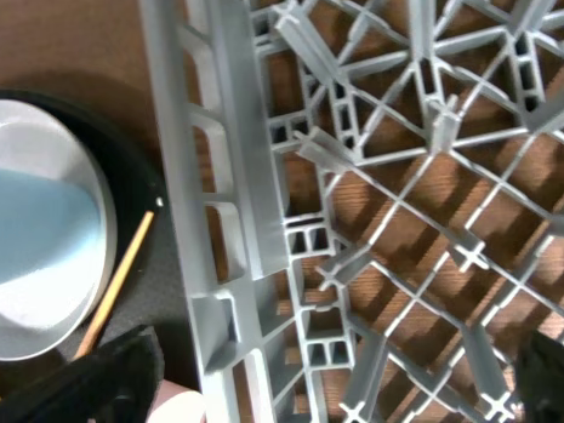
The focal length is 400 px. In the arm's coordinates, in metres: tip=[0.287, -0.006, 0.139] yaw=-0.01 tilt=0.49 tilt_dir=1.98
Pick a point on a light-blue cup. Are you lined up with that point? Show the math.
Light-blue cup: pixel (24, 216)
Going straight down, the gripper lands at: (386, 270)
Gap right in the picture ≈ -0.193 m
Gap up in the picture ≈ 0.029 m
Picture right, in the arm's axes = (cos(yaw), sin(yaw)) = (cos(-0.01), sin(-0.01)) = (1.000, -0.010)
Picture up, in the arm's axes = (-sin(yaw), cos(yaw)) = (0.010, 1.000)
Move = gap right × picture right + gap up × picture up = -0.193 × (1.000, -0.010) + 0.029 × (0.010, 1.000) = (-0.193, 0.031) m
New position = tip + move = (0.287, -0.006) + (-0.193, 0.031) = (0.094, 0.025) m
Distance to move = √((-0.193)² + 0.031²) = 0.195 m
Lined up (within 0.02 m)? 0.195 ≥ 0.02, so no
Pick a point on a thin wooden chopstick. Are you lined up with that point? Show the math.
Thin wooden chopstick: pixel (108, 302)
Going straight down, the gripper lands at: (386, 270)
Gap right in the picture ≈ -0.200 m
Gap up in the picture ≈ -0.033 m
Picture right, in the arm's axes = (cos(yaw), sin(yaw)) = (cos(-0.01), sin(-0.01)) = (1.000, -0.010)
Picture up, in the arm's axes = (-sin(yaw), cos(yaw)) = (0.010, 1.000)
Move = gap right × picture right + gap up × picture up = -0.200 × (1.000, -0.010) + (-0.033) × (0.010, 1.000) = (-0.200, -0.031) m
New position = tip + move = (0.287, -0.006) + (-0.200, -0.031) = (0.087, -0.037) m
Distance to move = √((-0.200)² + (-0.031)²) = 0.202 m
Lined up (within 0.02 m)? 0.202 ≥ 0.02, so no
